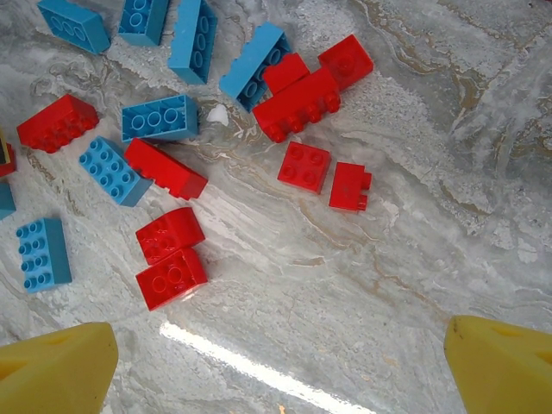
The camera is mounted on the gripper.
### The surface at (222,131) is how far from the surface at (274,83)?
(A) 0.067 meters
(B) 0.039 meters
(A)

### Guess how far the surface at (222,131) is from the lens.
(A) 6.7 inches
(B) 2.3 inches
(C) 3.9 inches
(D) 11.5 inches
(D)

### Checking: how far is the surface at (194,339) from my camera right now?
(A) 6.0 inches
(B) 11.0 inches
(B)

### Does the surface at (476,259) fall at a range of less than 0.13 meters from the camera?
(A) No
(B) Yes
(A)

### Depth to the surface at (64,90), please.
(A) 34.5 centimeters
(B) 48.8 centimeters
(A)

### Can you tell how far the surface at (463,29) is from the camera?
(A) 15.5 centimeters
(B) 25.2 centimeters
(B)

